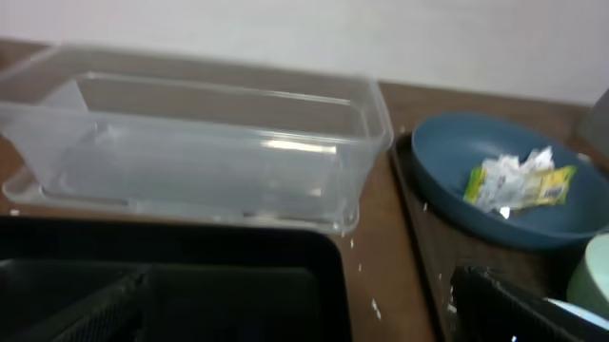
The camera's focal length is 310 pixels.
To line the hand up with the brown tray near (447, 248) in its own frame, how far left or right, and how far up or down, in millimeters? 134mm to the right and 121mm down
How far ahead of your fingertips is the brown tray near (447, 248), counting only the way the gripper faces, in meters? 0.159m
